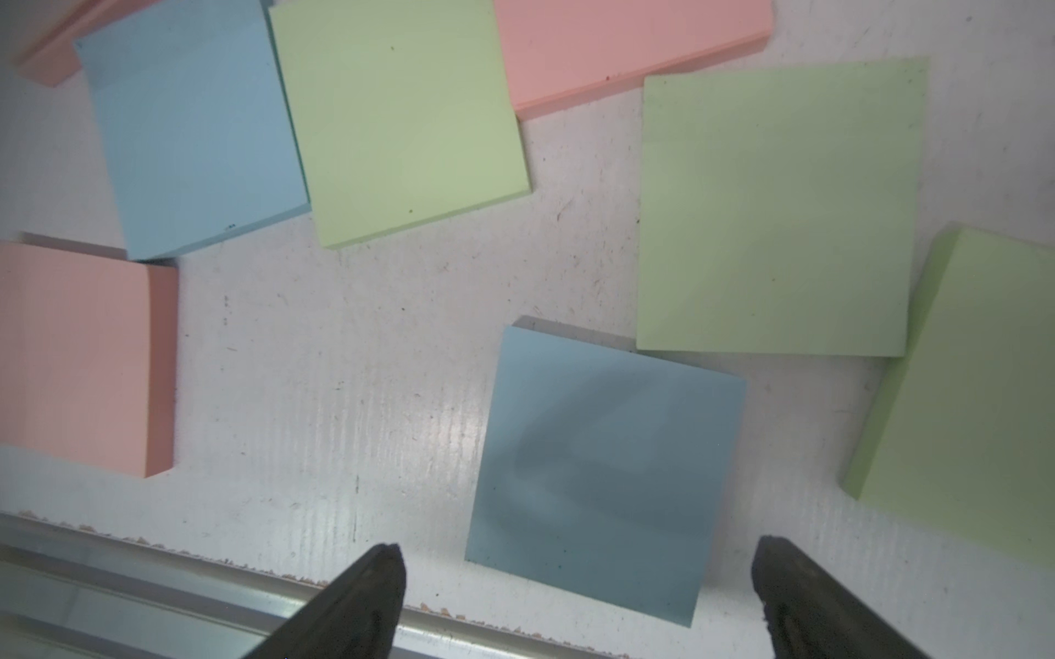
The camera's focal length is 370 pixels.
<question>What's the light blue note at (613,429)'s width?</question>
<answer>It measures about 73 millimetres.</answer>
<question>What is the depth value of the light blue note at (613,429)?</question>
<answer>Estimated at 114 millimetres.</answer>
